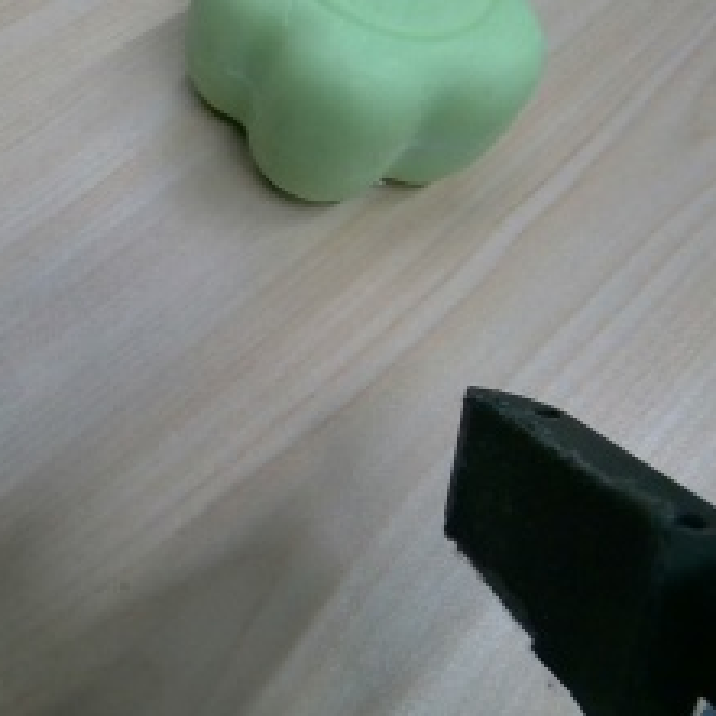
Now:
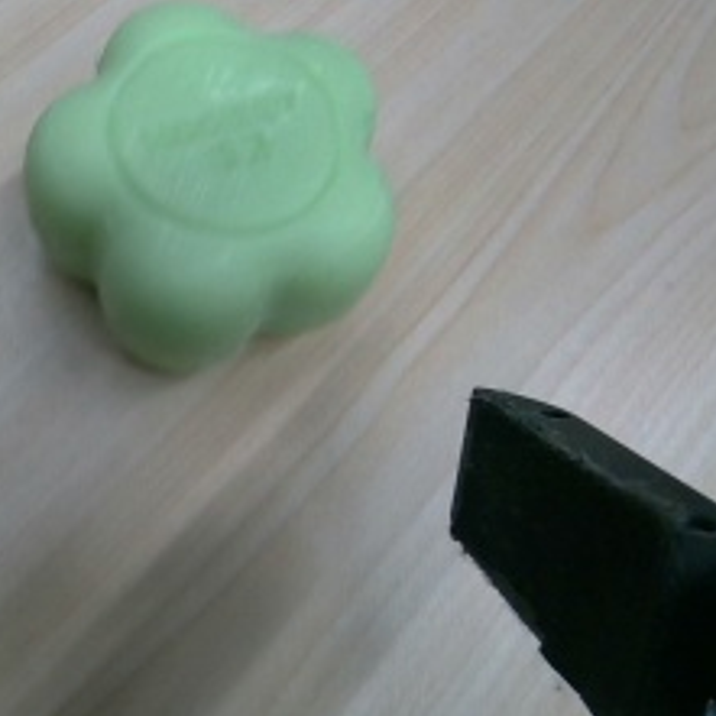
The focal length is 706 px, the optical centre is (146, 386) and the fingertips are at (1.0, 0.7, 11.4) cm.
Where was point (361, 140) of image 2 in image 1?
out of view
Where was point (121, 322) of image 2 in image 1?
[274, 136]
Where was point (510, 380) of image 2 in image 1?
[596, 273]
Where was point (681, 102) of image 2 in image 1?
out of view
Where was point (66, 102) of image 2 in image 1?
out of view
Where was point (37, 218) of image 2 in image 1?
[198, 44]
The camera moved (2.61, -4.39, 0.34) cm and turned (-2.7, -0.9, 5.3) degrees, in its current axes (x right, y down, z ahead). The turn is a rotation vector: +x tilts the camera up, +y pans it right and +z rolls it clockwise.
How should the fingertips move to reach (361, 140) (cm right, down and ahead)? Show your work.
Same point in image 1: out of view, so can't triangulate
Depth: about 11.9 cm
Right of the camera = (x - centre x) * depth / focal length = (361 - 146) * 11.9 / 706 = 3.6 cm
Down from the camera = (y - centre y) * depth / focal length = (140 - 386) * 11.9 / 706 = -4.1 cm
Offset = (right, down, depth) - fingertips = (3.6, -4.1, 11.9) - (1.0, 0.7, 11.4) = (2.6, -4.8, 0.5) cm
Is that point where the fingertips would close? no
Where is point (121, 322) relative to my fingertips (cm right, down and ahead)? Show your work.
Same point in image 1: (274, 136)
Lens distortion: small
Without the rotation = (274, 136) rotated by (2.7, 0.9, -5.3) degrees = (262, 86)
Disparity in y = 86 - 322 = -236 px
Pixels from centre = 86 - 386 = -300 px
Depth = (focal length * move down - pixels from centre * move ahead) / disparity = (706 * (-4.39) - (-300) * 0.34) / (-236) = (-3099.34 - (-102)) / (-236) = -2997.34 / (-236) = 12.7 cm
Right of the camera = (x - centre x) * depth / focal length = (121 - 146) * 12.7 / 706 = -0.4 cm
Down from the camera = (y - centre y) * depth / focal length = (322 - 386) * 12.7 / 706 = -1.2 cm
Offset = (right, down, depth) - fingertips = (-0.4, -1.2, 12.7) - (1.0, 0.7, 11.4) = (-1.4, -1.9, 1.3) cm
Is that point where the fingertips would close? no
